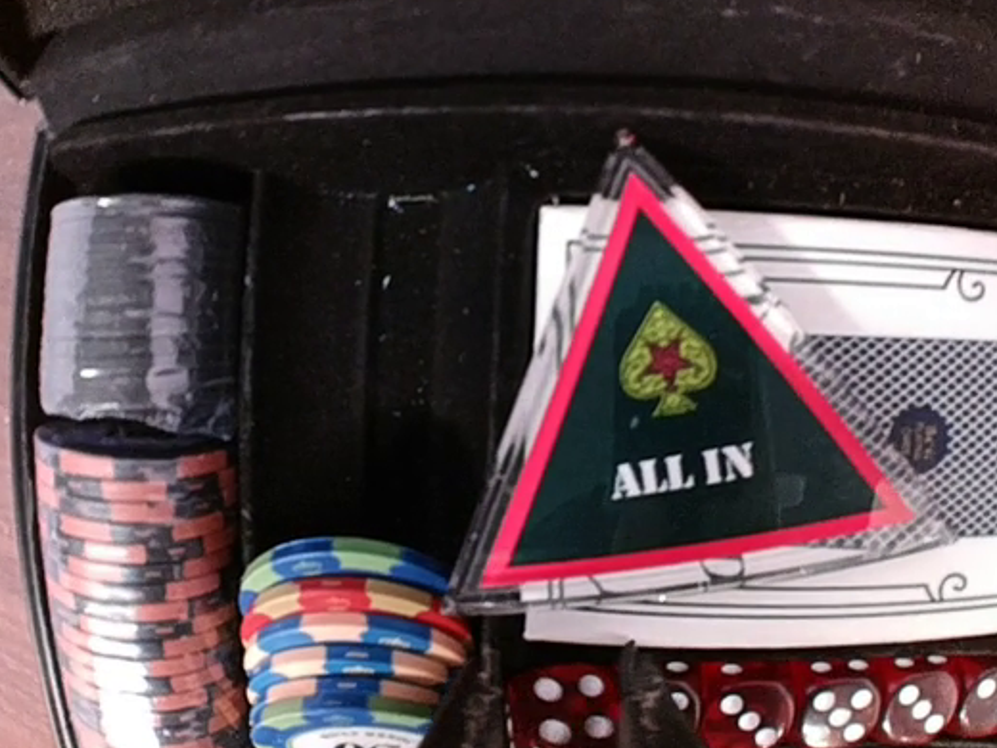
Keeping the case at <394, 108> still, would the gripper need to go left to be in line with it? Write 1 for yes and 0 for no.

1

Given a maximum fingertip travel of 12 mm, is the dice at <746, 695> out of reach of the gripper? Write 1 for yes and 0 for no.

1

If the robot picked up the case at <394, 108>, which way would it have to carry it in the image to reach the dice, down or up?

down

